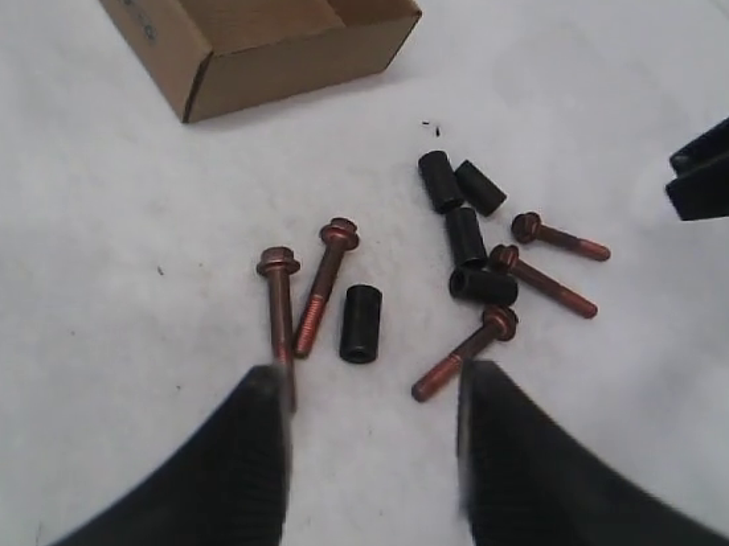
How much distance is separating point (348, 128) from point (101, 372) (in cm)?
19.2

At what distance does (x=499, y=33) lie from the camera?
0.489 meters

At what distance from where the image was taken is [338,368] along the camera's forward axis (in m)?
0.301

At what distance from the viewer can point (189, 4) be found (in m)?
0.359

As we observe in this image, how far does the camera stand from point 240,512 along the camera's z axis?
0.085 meters

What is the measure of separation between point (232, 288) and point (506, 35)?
322mm

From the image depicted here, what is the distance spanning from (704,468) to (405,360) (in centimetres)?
19.1

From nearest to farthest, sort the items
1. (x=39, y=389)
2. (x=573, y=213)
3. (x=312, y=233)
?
(x=39, y=389)
(x=312, y=233)
(x=573, y=213)

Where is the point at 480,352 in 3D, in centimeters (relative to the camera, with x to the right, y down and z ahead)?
(6.0, 4.1, 34.1)

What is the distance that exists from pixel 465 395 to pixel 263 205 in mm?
227

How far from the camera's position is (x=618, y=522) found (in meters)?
0.070

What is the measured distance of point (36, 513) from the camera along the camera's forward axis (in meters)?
0.226

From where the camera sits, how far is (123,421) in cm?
25.1

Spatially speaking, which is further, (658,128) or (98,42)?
(658,128)

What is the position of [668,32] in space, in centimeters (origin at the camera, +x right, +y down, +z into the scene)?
(29.2, -23.1, 61.8)

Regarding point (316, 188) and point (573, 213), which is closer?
point (316, 188)

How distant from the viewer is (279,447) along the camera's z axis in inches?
4.34

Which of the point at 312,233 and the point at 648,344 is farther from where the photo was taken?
the point at 648,344

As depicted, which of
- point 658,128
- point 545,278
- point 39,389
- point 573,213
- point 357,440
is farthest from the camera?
point 658,128

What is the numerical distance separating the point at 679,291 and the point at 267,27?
0.315 m

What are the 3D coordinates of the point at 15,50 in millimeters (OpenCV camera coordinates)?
(-162, -103, 300)

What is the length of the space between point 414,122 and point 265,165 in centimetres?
11.3

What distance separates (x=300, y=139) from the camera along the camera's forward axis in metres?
0.353
